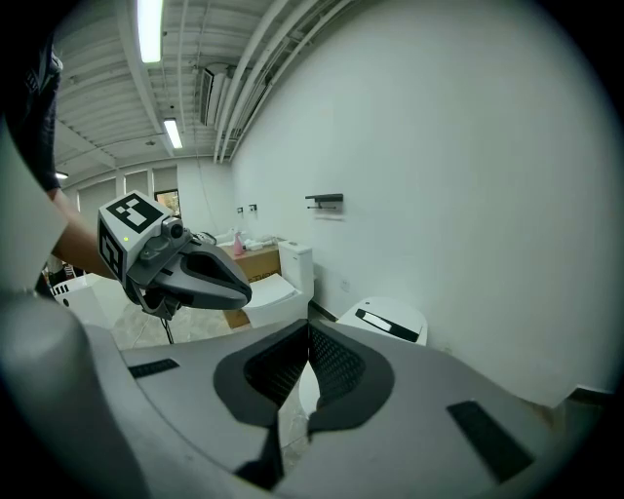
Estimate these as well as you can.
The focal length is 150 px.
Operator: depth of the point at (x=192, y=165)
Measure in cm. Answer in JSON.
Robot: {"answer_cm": 333.1}
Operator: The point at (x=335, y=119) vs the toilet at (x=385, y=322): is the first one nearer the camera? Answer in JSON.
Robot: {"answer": false}
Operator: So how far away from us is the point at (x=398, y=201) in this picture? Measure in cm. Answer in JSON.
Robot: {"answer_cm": 65.7}
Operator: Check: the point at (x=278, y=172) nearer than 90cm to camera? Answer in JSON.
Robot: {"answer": false}
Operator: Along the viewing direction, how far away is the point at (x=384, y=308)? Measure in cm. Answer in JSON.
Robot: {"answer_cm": 67.0}
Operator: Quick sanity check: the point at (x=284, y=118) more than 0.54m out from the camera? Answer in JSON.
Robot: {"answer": true}
